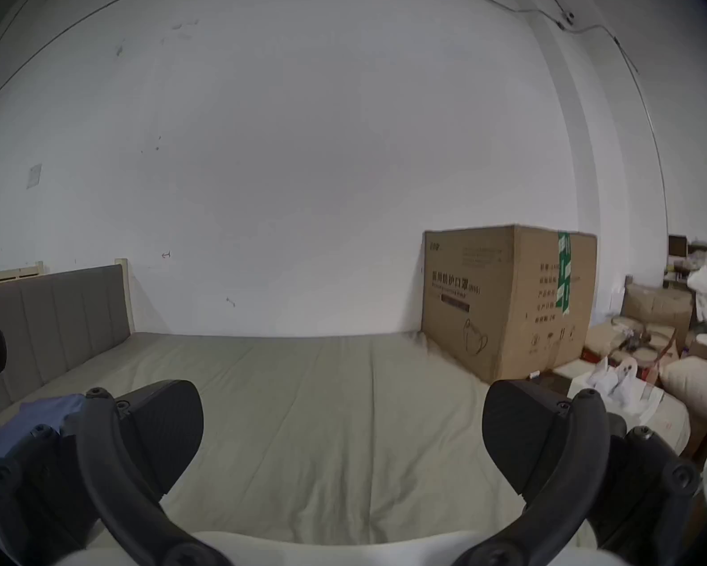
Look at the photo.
Q: Tell me how far into the scene the point at 556,272 sits, measured from the camera. Report lengths in centimeters. Digits only.
A: 65.7
Q: Depth-wise, which is further back, the point at 310,236 or the point at 533,223?
A: point at 533,223
Q: What is the depth value of the point at 224,399? Report lengths in centimeters. Digits only.
A: 59.9
